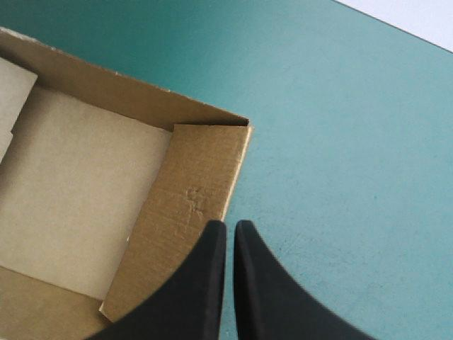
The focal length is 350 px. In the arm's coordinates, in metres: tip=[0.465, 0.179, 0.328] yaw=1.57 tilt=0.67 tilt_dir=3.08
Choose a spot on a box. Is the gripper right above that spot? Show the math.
Box: pixel (118, 166)
Spot straight below the gripper: (212, 256)
Error right in the picture ≈ -0.098 m
Error up in the picture ≈ 0.086 m
Picture right, in the arm's axes = (cos(yaw), sin(yaw)) = (cos(1.57), sin(1.57)) = (0.001, 1.000)
Picture up, in the arm's axes = (-sin(yaw), cos(yaw)) = (-1.000, 0.001)
Move = error right · picture right + error up · picture up = -0.098 · (0.001, 1.000) + 0.086 · (-1.000, 0.001) = (-0.086, -0.098) m
New position = tip + move = (0.465, 0.179) + (-0.086, -0.098) = (0.379, 0.081) m
Distance to move = √((-0.086)² + (-0.098)²) = 0.130 m
Lined up (within 0.02 m)? 0.130 ≥ 0.02, so no
